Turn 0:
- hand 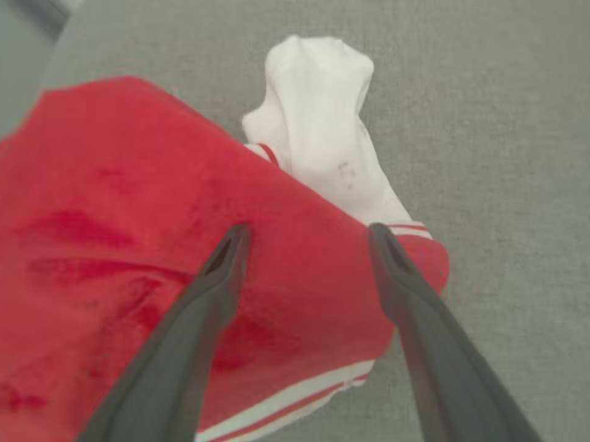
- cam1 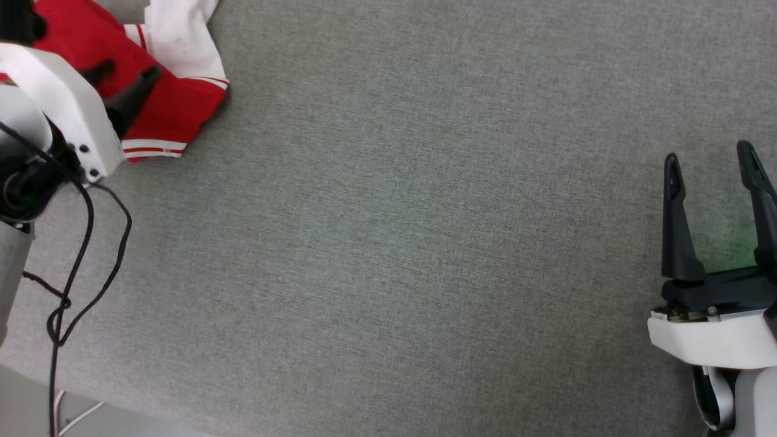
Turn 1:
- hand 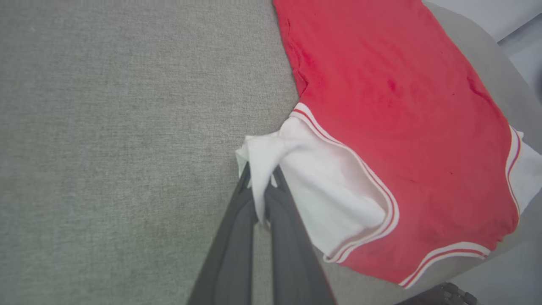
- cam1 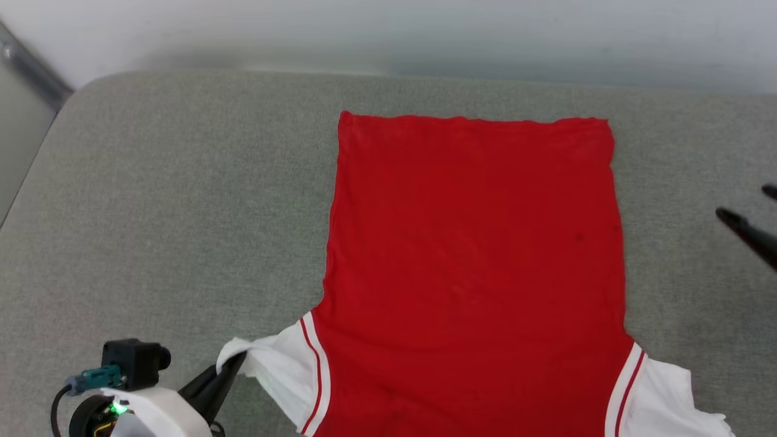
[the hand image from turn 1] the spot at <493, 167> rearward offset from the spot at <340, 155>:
78 mm
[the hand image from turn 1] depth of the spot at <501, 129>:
289 mm
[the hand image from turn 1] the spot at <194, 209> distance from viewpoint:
141 mm
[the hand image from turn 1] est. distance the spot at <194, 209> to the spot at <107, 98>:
104 mm
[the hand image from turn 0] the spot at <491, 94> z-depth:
171 mm
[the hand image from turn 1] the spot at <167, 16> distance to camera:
189 mm
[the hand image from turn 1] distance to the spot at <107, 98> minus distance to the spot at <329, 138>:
-38 mm
